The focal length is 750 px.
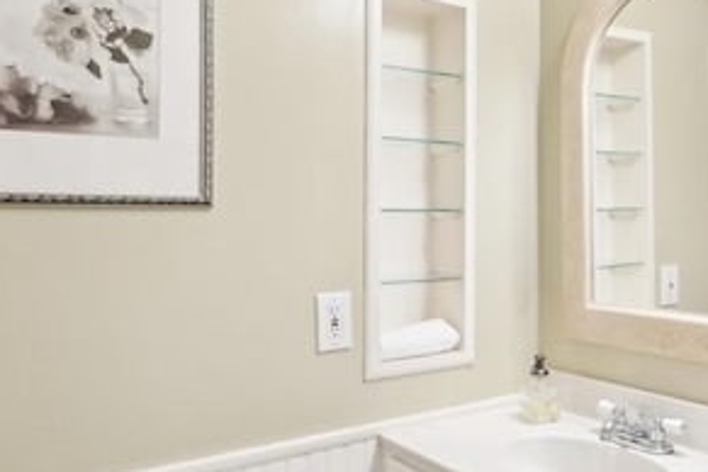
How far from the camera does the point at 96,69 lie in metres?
1.60

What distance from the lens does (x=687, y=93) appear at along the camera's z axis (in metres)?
1.66

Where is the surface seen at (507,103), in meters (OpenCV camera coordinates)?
(0.44, -0.38, 2.07)

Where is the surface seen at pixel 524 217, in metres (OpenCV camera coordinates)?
(0.49, -0.05, 2.11)

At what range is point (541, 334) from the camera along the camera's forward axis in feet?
7.00

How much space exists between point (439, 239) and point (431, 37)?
552mm

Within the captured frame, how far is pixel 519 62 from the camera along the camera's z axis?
6.83 feet

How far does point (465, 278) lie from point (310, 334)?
447 millimetres

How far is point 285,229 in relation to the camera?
1785 mm

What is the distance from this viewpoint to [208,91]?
5.54 ft

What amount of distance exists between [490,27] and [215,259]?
3.16 ft

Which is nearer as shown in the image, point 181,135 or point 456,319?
point 181,135

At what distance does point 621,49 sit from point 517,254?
2.09 feet

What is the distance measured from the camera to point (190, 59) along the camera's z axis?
5.50 ft

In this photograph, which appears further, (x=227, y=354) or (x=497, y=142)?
(x=497, y=142)

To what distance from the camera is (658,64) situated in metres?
1.74

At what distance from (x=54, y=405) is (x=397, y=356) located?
75 centimetres

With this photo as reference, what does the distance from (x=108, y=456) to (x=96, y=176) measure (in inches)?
21.7

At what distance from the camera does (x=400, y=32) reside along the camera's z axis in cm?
198

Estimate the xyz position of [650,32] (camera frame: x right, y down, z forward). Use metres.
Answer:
(0.74, -0.51, 1.75)
